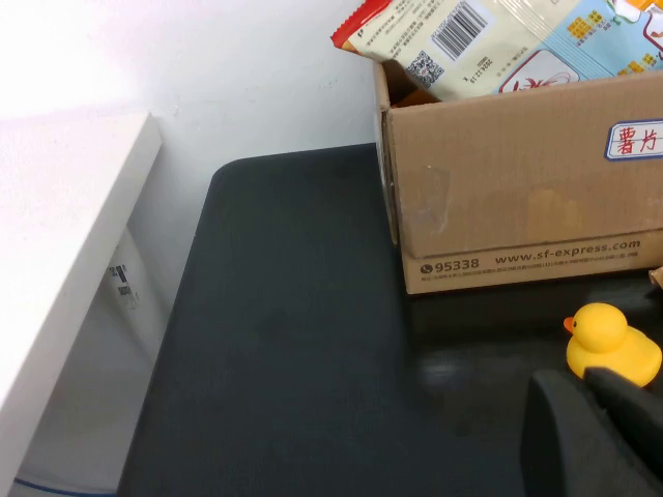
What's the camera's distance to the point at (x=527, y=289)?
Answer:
Roughly 0.416 m
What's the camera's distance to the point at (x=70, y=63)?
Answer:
Roughly 0.620 m
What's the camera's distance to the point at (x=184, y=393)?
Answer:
Roughly 0.391 m
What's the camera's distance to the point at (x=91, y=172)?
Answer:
Roughly 0.576 m
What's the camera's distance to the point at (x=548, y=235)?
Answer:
Roughly 0.394 m
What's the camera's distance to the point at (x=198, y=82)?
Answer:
Roughly 0.620 m
